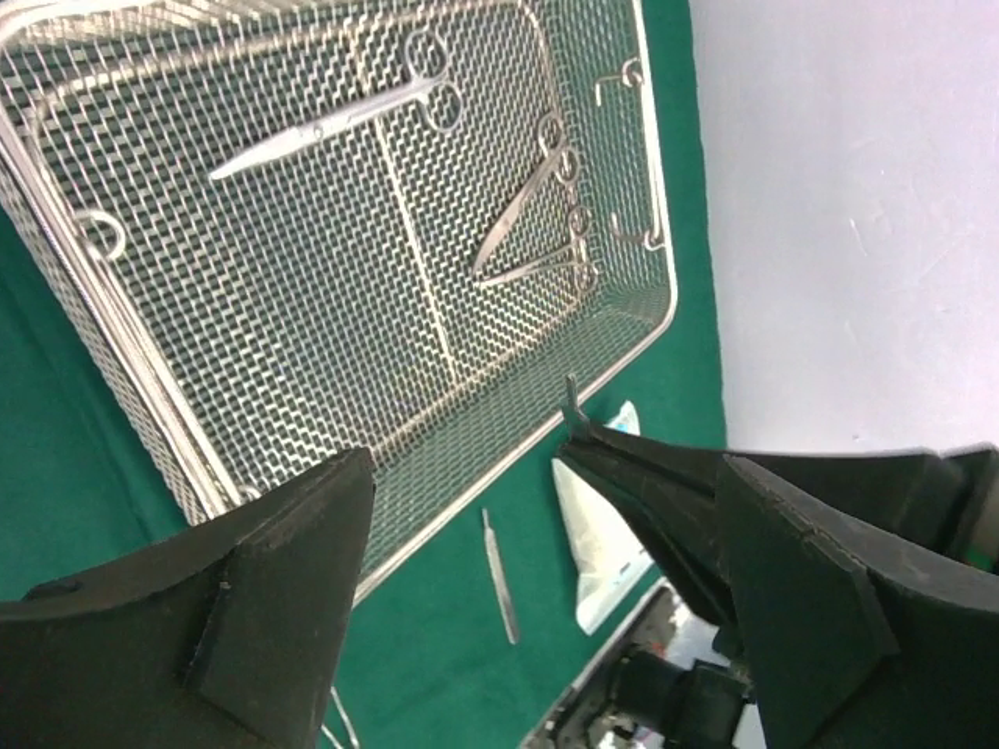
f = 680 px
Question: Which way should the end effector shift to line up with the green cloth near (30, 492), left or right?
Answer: Left, as far as I can tell.

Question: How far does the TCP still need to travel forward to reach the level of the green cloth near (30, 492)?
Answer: Estimated 5.0 cm.

